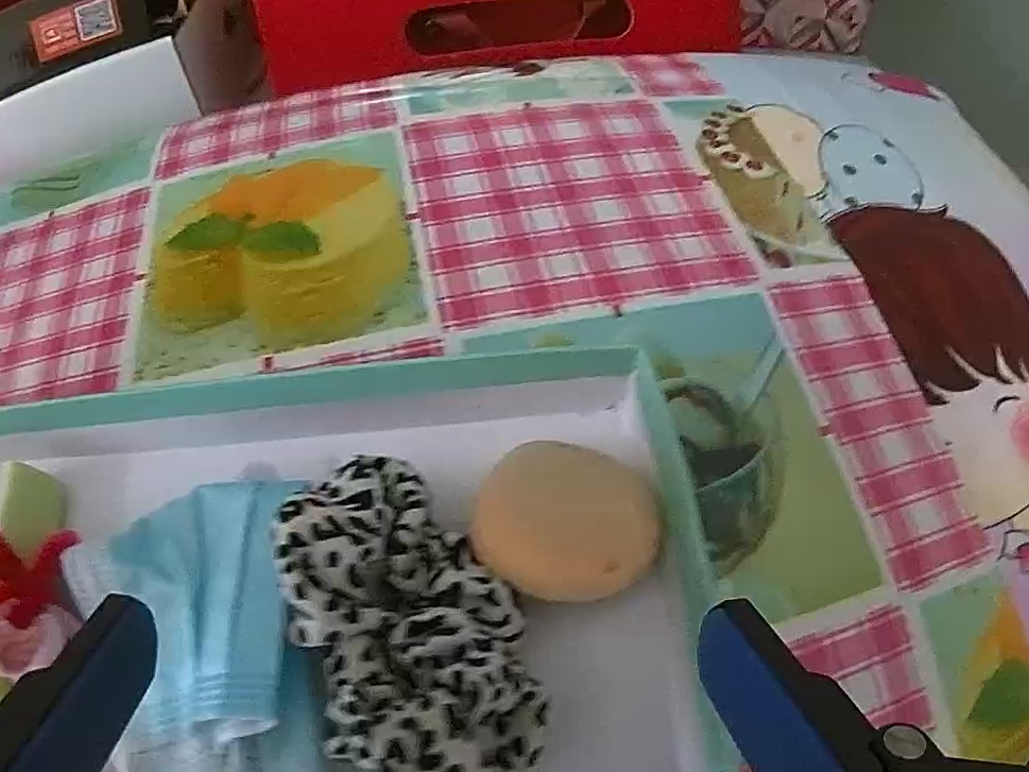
For a two-finger grasp, how wide is the tan bun-shaped soft ball at (566, 525) (cm)? Digits only.
=> 4.7
What is the Euclidean distance between the leopard-print scrunchie at (436, 707) and the tan bun-shaped soft ball at (566, 525) (cm)? Digits only.
=> 5.7
